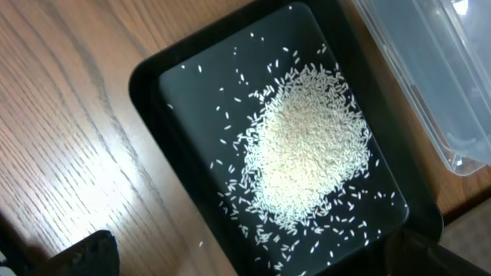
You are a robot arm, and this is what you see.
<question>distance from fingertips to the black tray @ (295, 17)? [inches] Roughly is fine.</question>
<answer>10</answer>
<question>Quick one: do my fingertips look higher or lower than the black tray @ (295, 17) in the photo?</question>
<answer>lower</answer>
